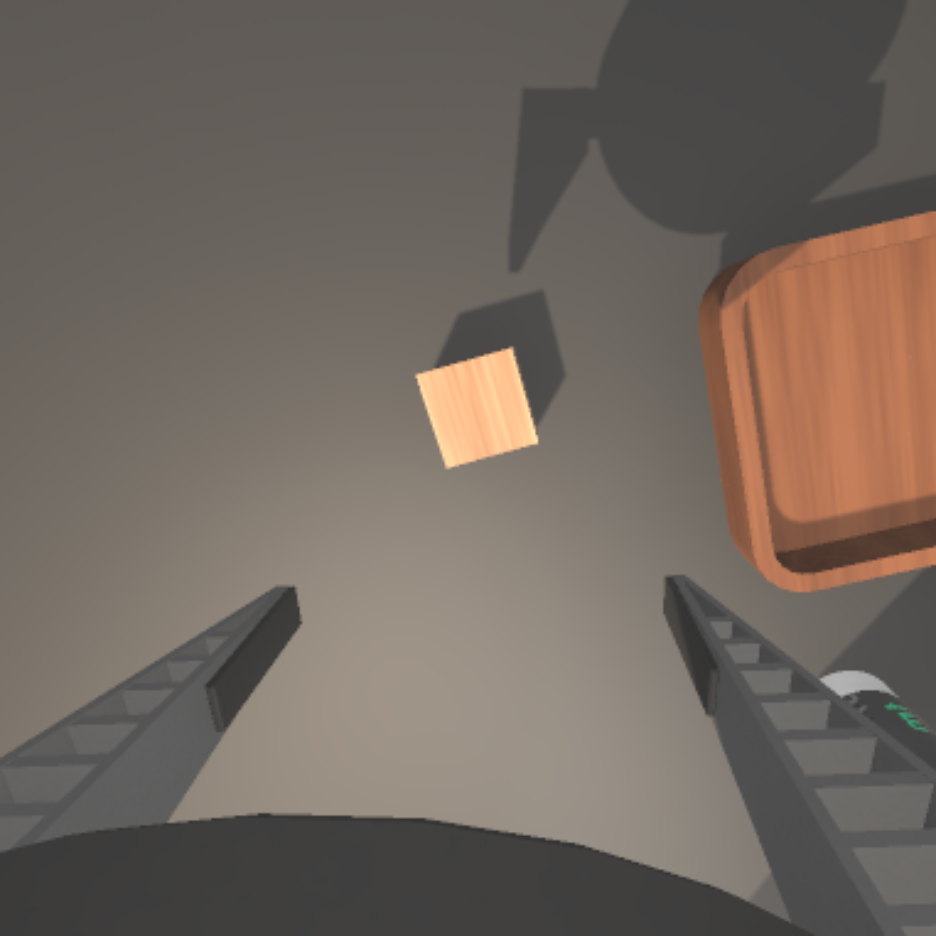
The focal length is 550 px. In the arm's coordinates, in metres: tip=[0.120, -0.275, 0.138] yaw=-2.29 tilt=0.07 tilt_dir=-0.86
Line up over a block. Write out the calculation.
Block: at (480, 406)
Going straight down, the gripper lands at: (506, 463)
Gap right in the image: about -0.007 m
Gap up in the image: about 0.027 m
Image right, in the arm's axes = (cos(yaw), sin(yaw)) = (cos(-2.29), sin(-2.29)) = (-0.659, -0.752)
Image up, in the arm's axes = (-sin(yaw), cos(yaw)) = (0.752, -0.659)
Move = gap right * image right + gap up * image up = -0.007 * (-0.659, -0.752) + 0.027 * (0.752, -0.659) = (0.025, -0.013) m
Goal = tip + move = (0.120, -0.275) + (0.025, -0.013) = (0.145, -0.288) m
Distance to move = sqrt(0.025^2 + (-0.013)^2) = 0.028 m
Lined up before the move (within 0.02 m)? 0.028 >= 0.02, so no
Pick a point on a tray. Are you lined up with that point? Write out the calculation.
Tray: at (883, 394)
Going straight down, the gripper lands at: (506, 463)
Gap right in the image: about 0.157 m
Gap up in the image: about 0.026 m
Image right, in the arm's axes = (cos(yaw), sin(yaw)) = (cos(-2.29), sin(-2.29)) = (-0.659, -0.752)
Image up, in the arm's axes = (-sin(yaw), cos(yaw)) = (0.752, -0.659)
Move = gap right * image right + gap up * image up = 0.157 * (-0.659, -0.752) + 0.026 * (0.752, -0.659) = (-0.084, -0.135) m
Goal = tip + move = (0.120, -0.275) + (-0.084, -0.135) = (0.036, -0.410) m
Distance to move = sqrt((-0.084)^2 + (-0.135)^2) = 0.159 m
Lined up (within 0.02 m)? 0.159 >= 0.02, so no
